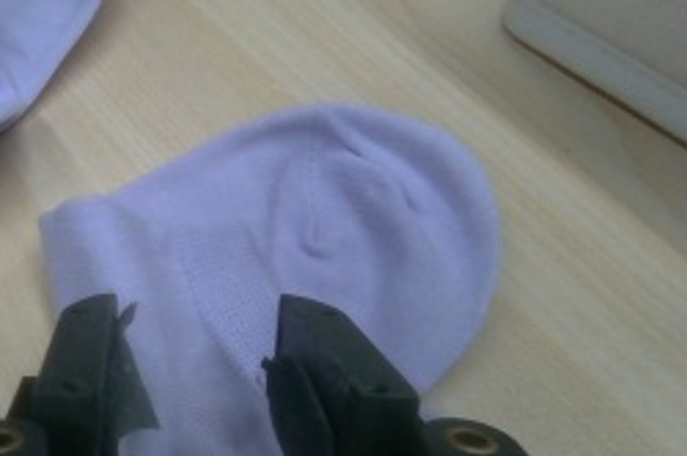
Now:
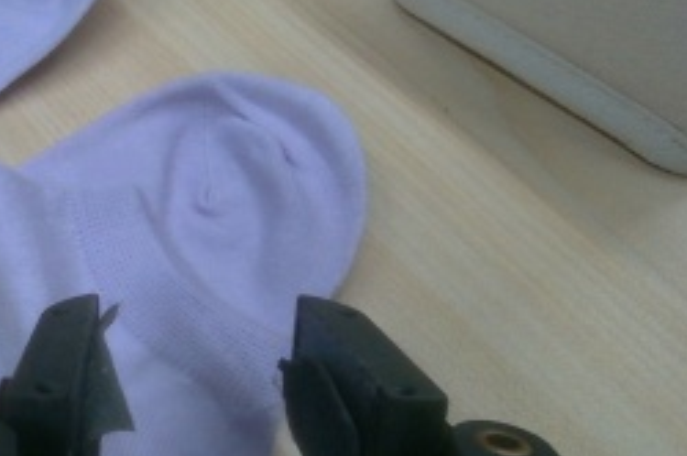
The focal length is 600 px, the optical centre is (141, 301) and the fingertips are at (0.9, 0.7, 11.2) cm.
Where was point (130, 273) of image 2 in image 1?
[245, 320]
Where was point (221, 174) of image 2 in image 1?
[330, 212]
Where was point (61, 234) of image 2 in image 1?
[170, 275]
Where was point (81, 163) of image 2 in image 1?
[180, 194]
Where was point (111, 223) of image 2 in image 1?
[220, 264]
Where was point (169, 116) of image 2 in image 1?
[273, 147]
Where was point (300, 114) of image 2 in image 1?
[423, 153]
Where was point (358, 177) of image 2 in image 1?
[490, 226]
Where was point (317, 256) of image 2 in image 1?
[444, 310]
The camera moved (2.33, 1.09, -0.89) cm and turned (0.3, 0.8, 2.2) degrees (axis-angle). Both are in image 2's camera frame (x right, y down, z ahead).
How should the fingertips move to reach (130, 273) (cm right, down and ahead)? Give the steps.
Same point in image 1: (245, 320)
Lens distortion: small
Without the rotation = (245, 320) rotated by (-0.3, -0.8, -2.2) degrees = (237, 319)
Disparity in x = 237 - 130 = 107 px
Pixels from centre = 237 - 141 = 96 px
Depth = (focal length * move right - pixels from centre * move ahead) / disparity = (600 * 2.33 - 96 * (-0.89)) / 107 = (1398 - (-85.44)) / 107 = 1483.44 / 107 = 13.9 cm
Right of the camera = (x - centre x) * depth / focal length = (130 - 141) * 13.9 / 600 = -0.3 cm
Down from the camera = (y - centre y) * depth / focal length = (273 - 301) * 13.9 / 600 = -0.6 cm
From the fingertips = (right, down, depth) - fingertips = (-0.3, -0.6, 13.9) - (0.9, 0.7, 11.2) = (-1.2, -1.3, 2.7) cm
Between the fingers? no
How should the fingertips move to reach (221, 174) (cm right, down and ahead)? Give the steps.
Same point in image 1: (330, 212)
Lens distortion: small
Without the rotation = (330, 212) rotated by (-0.3, -0.8, -2.2) degrees = (317, 209)
Disparity in x = 317 - 221 = 96 px
Pixels from centre = 317 - 141 = 176 px
Depth = (focal length * move right - pixels from centre * move ahead) / disparity = (600 * 2.33 - 176 * (-0.89)) / 96 = (1398 - (-156.64)) / 96 = 1554.64 / 96 = 16.2 cm
Right of the camera = (x - centre x) * depth / focal length = (221 - 141) * 16.2 / 600 = 2.2 cm
Down from the camera = (y - centre y) * depth / focal length = (174 - 301) * 16.2 / 600 = -3.4 cm
From the fingertips = (right, down, depth) - fingertips = (2.2, -3.4, 16.2) - (0.9, 0.7, 11.2) = (1.3, -4.1, 5.0) cm
Between the fingers? no
